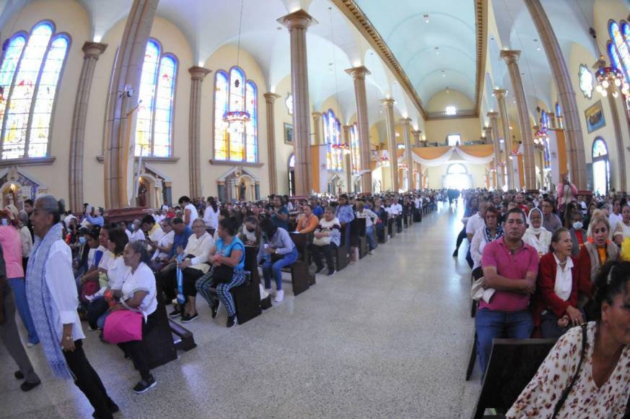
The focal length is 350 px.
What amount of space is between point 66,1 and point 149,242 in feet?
44.9

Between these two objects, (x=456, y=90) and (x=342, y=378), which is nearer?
(x=342, y=378)

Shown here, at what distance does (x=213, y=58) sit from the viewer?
19.3 meters

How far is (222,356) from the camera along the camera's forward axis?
311cm

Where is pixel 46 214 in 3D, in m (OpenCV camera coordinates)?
(-1.55, 0.03, 2.03)

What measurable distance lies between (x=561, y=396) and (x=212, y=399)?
2.11 metres

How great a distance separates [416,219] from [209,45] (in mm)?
13391

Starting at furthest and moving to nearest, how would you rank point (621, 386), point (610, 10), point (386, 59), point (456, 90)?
point (456, 90)
point (386, 59)
point (610, 10)
point (621, 386)

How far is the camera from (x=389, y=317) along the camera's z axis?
12.6 ft

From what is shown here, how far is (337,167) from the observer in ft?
104

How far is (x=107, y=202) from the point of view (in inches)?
276

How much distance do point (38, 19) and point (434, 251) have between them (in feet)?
52.8

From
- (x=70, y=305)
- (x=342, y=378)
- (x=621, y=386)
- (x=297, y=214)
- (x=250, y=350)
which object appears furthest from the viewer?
(x=297, y=214)

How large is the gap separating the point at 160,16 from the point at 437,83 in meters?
32.1

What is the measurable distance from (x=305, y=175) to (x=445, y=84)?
36.3m

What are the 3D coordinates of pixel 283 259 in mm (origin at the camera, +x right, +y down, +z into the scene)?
(-445, 704, 4918)

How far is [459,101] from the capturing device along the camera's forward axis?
43.1 metres

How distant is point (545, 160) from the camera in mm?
28094

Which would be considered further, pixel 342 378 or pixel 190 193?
pixel 190 193

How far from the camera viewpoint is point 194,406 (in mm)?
2391

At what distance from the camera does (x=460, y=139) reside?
43.2 metres

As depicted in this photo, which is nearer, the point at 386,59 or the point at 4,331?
the point at 4,331

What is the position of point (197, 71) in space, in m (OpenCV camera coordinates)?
(-5.97, -6.98, 17.80)
